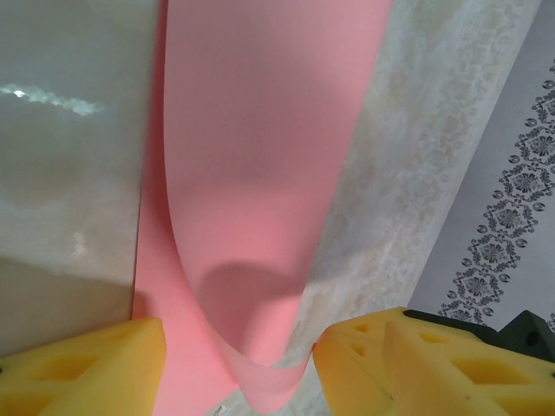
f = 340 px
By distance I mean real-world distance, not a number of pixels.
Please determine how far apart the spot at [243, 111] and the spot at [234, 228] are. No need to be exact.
38 millimeters.

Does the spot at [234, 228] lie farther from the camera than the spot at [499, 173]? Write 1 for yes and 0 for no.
0

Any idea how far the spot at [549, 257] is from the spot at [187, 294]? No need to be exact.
601 millimeters.

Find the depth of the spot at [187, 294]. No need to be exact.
107 millimeters.

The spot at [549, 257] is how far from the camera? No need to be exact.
509 millimeters.

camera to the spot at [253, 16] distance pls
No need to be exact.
86 millimeters.

